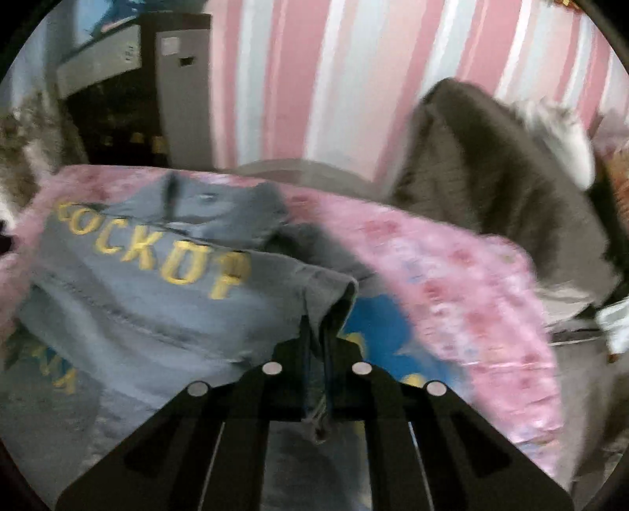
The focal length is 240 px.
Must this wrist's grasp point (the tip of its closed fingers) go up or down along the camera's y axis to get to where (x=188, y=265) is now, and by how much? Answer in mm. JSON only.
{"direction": "up", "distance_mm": 31}

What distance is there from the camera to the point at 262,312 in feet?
0.535

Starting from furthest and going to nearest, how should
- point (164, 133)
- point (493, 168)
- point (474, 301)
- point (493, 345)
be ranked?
1. point (164, 133)
2. point (493, 168)
3. point (474, 301)
4. point (493, 345)

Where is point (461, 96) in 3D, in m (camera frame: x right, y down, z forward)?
(0.320, -0.354, 0.367)

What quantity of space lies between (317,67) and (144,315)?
2.238ft

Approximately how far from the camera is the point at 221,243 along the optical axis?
0.689 feet

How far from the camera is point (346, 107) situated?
1.965 feet

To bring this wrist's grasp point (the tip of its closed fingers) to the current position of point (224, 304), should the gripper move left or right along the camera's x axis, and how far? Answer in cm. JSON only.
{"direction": "left", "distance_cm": 7.0}

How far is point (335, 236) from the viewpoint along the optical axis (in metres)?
0.271

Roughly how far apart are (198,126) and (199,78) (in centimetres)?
15.6

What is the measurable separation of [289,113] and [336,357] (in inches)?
28.73

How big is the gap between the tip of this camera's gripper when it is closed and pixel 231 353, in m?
0.069

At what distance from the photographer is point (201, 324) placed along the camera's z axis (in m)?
0.166

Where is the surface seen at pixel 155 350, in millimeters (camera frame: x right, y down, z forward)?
(-120, 69, 144)

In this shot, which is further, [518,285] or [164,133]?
[164,133]

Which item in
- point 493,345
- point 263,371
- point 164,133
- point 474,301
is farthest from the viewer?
point 164,133

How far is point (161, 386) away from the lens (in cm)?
13.0

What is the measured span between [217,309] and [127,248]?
0.413 ft

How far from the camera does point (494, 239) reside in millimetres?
308

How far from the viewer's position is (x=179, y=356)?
0.146 meters

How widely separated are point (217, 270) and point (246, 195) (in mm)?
127

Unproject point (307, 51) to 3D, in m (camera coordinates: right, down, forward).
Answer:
(-0.021, -0.554, 0.473)

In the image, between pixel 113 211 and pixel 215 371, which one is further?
pixel 113 211

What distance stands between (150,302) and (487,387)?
12.60 inches

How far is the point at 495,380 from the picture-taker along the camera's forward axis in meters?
0.173

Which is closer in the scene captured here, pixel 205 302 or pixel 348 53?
pixel 205 302

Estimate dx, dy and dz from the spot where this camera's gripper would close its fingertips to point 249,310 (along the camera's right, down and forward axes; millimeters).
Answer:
(-48, 0, 38)
